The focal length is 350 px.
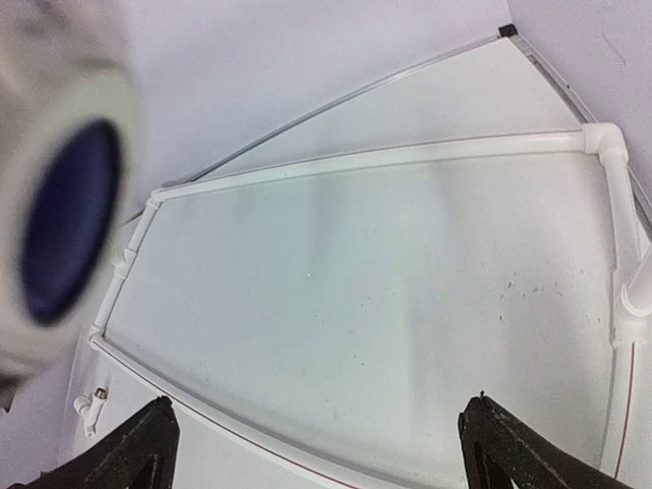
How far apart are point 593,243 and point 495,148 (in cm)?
15.9

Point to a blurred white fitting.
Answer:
(61, 204)

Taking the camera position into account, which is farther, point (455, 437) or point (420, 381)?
point (420, 381)

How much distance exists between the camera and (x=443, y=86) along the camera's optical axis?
456mm

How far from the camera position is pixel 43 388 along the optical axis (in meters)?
0.64

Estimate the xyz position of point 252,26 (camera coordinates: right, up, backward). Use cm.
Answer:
(-11.2, 36.9, -51.0)

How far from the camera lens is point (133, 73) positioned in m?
0.57

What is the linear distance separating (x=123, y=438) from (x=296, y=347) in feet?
1.08

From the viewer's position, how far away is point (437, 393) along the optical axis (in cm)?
28.4

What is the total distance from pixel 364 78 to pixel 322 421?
0.55 metres

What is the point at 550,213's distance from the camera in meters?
0.30

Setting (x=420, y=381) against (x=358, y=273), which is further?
(x=358, y=273)

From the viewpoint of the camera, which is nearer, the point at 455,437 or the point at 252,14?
the point at 455,437

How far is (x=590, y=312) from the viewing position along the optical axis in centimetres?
23.8

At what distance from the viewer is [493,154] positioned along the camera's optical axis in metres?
0.36

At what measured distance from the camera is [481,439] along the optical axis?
0.278 ft

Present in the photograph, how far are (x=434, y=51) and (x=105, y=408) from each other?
0.89 metres

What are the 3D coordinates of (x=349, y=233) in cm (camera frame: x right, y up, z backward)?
(3.8, 1.4, -42.1)
